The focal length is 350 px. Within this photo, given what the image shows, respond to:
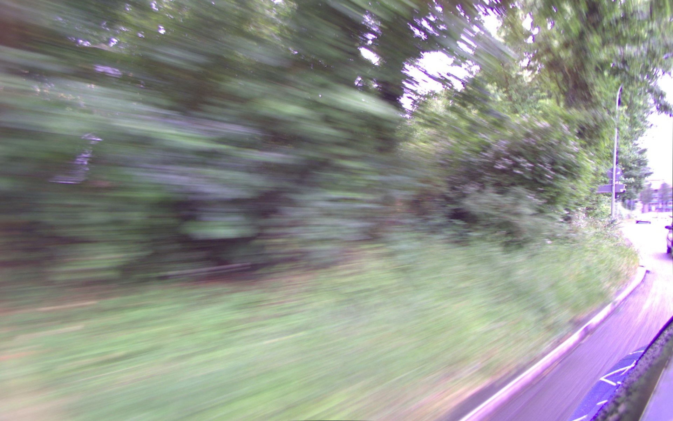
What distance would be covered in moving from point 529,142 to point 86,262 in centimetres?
856

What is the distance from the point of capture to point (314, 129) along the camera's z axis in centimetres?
331

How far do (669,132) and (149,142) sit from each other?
27449 millimetres

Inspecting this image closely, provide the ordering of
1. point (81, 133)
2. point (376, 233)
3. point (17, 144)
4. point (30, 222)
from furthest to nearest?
point (376, 233), point (30, 222), point (81, 133), point (17, 144)

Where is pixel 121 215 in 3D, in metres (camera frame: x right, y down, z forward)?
(-2.17, 0.09, 3.59)

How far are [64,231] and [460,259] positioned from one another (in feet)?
18.4

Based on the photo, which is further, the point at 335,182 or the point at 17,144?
the point at 335,182

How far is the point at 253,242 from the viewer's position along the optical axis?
4281mm

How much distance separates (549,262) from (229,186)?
539 centimetres

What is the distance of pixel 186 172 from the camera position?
3311mm

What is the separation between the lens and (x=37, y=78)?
3.03m

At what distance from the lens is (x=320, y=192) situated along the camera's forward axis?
3764 mm

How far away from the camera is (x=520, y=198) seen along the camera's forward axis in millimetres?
7434

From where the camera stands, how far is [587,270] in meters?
6.00

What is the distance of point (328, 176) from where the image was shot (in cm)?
372

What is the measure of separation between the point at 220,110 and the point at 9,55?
184 centimetres

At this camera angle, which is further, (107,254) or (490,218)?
(490,218)

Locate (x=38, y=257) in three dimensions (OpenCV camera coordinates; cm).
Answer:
(-288, 48, 341)

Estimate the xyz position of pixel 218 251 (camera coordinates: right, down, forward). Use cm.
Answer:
(-149, 56, 459)

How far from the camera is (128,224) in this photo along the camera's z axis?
11.6 feet

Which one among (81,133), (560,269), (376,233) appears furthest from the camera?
(560,269)

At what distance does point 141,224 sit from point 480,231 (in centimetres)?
608

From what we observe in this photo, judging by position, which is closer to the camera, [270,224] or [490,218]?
[270,224]
